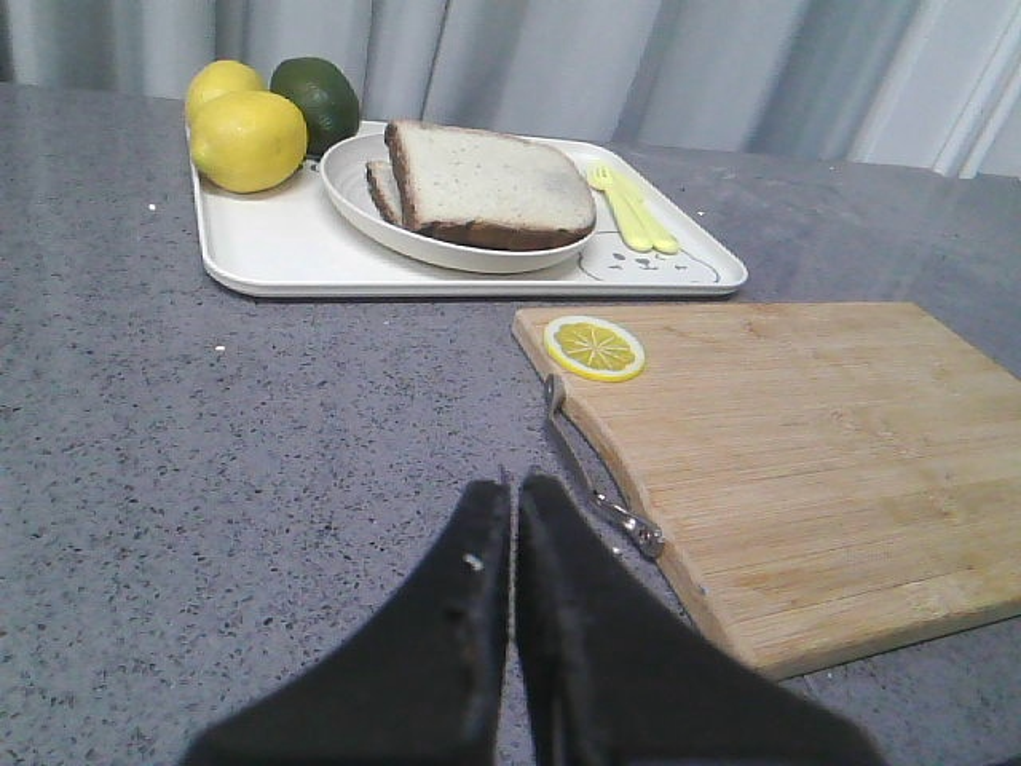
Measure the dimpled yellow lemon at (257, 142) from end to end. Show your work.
Physical span ≈ 7.3 cm
Edge pixels: (190, 142), (307, 142)
Apparent span = 307 − 190 = 117 px
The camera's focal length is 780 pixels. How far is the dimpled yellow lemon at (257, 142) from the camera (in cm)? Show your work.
Distance from the camera = focal length × physical span ÷ apparent span = 780 × 7.3 ÷ 117 = 48.7 cm
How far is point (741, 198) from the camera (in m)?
0.754
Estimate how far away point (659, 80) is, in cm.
84.4
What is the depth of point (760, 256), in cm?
64.6
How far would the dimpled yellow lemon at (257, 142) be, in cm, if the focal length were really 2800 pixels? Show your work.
Distance from the camera = focal length × physical span ÷ apparent span = 2800 × 7.3 ÷ 117 = 174.7 cm
